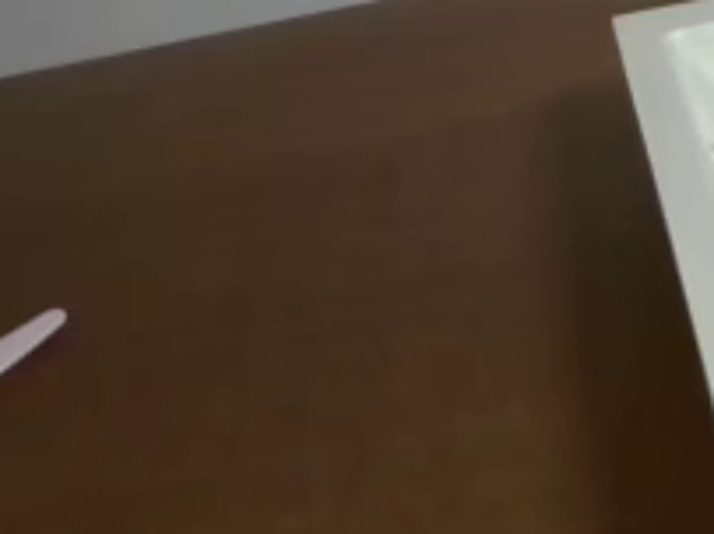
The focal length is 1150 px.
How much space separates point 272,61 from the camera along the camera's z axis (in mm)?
593

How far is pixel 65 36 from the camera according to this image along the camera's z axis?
0.65 metres

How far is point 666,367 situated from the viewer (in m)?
0.34

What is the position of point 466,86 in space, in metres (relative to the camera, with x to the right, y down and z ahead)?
(0.050, -0.082, 0.511)

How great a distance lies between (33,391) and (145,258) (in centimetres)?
7.3

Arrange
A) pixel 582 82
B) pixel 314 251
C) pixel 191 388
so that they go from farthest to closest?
pixel 582 82 > pixel 314 251 > pixel 191 388

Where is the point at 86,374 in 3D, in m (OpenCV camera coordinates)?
(-0.093, 0.036, 0.423)

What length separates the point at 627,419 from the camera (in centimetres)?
32.9

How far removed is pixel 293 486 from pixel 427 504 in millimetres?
43

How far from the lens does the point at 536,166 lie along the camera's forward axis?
17.52 inches

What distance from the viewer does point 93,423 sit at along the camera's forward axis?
39.9 cm

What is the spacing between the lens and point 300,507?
34.2 cm

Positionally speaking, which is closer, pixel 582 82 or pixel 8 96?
pixel 582 82

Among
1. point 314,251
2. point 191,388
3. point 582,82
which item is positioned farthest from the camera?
point 582,82

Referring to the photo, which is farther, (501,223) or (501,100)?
(501,100)

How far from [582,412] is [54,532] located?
0.16 metres

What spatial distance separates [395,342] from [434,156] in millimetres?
112

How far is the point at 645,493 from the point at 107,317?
22.3cm

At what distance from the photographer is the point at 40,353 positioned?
44.2 cm

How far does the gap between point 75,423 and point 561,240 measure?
0.17m

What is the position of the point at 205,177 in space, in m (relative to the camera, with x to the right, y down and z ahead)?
(-0.065, -0.040, 0.513)

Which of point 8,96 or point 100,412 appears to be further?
point 8,96

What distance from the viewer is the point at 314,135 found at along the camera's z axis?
1.687ft
